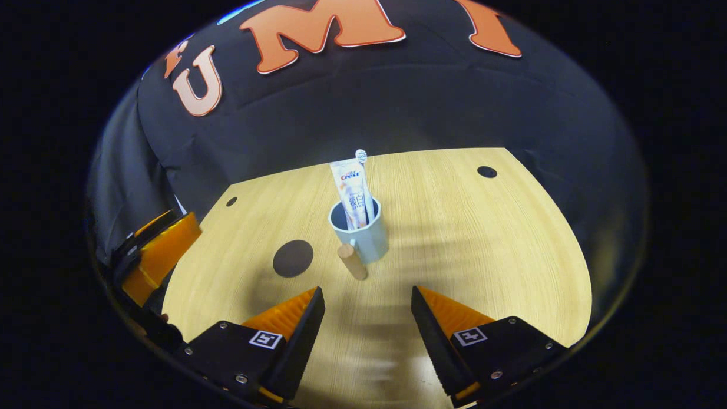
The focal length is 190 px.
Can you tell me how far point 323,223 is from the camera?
38.3 centimetres

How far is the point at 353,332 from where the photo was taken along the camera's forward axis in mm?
199

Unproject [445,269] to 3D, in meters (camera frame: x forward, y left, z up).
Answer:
(0.245, -0.121, -0.108)

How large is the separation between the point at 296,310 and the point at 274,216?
386 millimetres

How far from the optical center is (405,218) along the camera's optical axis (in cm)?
34.4

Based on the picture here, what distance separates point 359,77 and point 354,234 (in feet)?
1.232

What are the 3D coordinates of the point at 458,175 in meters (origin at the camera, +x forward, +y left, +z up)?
(0.398, -0.222, 0.079)

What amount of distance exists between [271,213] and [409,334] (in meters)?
0.434

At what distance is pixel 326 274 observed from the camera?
0.286 metres

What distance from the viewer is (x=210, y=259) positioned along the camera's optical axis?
36.5 cm

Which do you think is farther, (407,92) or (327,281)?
(407,92)

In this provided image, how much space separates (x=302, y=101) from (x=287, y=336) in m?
0.499

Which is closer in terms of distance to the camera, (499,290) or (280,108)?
(499,290)

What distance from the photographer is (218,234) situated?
1.442 feet

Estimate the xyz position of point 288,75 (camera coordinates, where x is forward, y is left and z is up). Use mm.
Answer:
(319, 176, 350)

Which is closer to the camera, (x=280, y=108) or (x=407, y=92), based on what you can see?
(x=407, y=92)

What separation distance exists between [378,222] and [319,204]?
232 millimetres

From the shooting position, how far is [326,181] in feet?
1.648

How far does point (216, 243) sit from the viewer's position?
0.411m

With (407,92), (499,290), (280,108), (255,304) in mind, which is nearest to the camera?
(499,290)

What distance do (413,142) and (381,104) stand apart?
149mm

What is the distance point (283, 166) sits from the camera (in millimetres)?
588

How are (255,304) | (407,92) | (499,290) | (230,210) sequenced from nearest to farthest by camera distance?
(499,290), (255,304), (407,92), (230,210)
